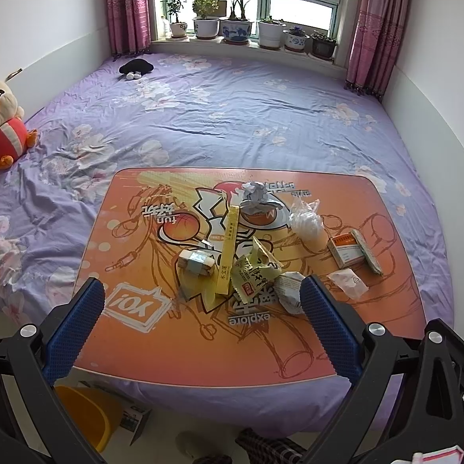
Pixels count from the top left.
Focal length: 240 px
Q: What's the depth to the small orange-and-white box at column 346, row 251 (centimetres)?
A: 32.8 centimetres
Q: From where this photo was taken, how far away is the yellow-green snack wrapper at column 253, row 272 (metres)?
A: 0.290 metres
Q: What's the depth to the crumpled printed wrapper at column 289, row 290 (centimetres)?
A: 28.7 centimetres
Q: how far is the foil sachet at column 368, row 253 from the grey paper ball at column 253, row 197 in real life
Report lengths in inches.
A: 8.4 inches
